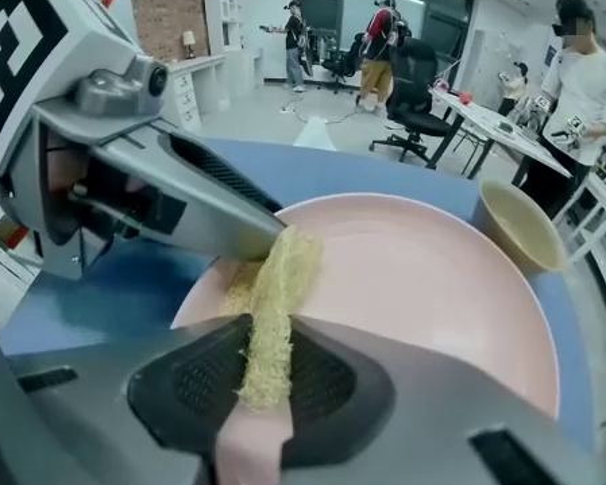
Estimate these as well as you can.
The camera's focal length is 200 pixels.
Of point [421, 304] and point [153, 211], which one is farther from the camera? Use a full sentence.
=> Comparing point [421, 304] and point [153, 211], the more distant object is point [421, 304].
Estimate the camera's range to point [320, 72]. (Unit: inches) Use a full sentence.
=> As far as I can tell, point [320, 72] is 124.1 inches from the camera.
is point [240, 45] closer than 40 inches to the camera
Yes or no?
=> No.
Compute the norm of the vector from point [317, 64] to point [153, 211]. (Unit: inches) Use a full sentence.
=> The distance of point [317, 64] from point [153, 211] is about 181.8 inches.
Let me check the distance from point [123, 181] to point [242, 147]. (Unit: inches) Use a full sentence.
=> From point [123, 181] to point [242, 147] it is 8.6 inches.
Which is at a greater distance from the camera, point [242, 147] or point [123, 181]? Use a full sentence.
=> For point [242, 147] versus point [123, 181], the deeper object is point [242, 147].
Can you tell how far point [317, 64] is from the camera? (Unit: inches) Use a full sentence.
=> From the viewpoint of this photo, point [317, 64] is 122.9 inches away.
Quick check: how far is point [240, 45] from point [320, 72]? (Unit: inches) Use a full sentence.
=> Point [240, 45] and point [320, 72] are 63.1 inches apart.
